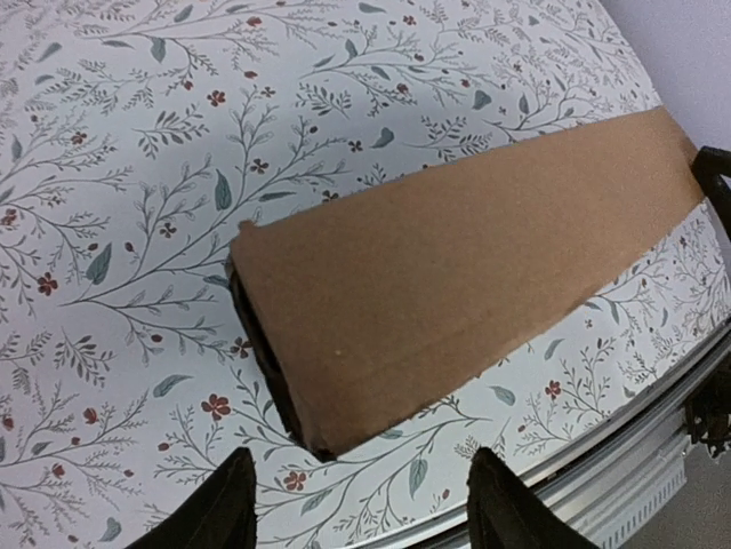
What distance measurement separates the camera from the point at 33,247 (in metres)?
0.234

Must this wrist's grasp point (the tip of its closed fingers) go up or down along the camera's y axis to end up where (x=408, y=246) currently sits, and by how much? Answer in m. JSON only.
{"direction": "up", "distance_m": 0.058}

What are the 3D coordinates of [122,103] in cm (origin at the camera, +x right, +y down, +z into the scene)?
(-21.0, -14.5, 27.7)

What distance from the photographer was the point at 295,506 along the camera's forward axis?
24.4cm

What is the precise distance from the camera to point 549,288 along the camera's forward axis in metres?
0.102

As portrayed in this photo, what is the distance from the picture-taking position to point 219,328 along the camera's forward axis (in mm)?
261

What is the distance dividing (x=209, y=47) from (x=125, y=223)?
0.186 m

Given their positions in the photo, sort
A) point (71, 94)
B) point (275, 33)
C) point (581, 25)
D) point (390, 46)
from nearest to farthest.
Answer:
point (71, 94), point (275, 33), point (390, 46), point (581, 25)

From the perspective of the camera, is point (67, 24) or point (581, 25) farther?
point (581, 25)

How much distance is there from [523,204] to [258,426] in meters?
0.227

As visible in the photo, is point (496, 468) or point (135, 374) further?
point (135, 374)

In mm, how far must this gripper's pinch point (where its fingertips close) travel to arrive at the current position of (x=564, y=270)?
81

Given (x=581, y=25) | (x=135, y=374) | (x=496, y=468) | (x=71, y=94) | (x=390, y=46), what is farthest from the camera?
(x=581, y=25)

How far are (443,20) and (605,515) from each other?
59.0cm

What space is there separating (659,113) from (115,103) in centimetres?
41.2

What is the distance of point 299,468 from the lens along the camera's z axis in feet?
0.827

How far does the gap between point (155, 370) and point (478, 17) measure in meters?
0.518

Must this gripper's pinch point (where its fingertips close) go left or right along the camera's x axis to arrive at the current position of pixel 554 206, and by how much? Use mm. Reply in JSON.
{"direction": "right", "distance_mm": 64}

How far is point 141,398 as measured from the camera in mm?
235

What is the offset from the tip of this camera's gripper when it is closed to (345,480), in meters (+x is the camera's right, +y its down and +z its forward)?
(-0.012, 0.103, 0.165)

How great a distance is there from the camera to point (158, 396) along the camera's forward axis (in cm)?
23.9

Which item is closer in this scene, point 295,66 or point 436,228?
point 436,228

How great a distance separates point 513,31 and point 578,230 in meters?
0.452

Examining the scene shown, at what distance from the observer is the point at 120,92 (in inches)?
10.97

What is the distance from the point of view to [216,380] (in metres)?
0.253

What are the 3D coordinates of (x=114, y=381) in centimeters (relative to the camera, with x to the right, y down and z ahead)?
(-17.7, 8.0, 23.3)

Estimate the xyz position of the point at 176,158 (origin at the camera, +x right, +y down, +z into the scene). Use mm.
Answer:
(-149, -88, 280)
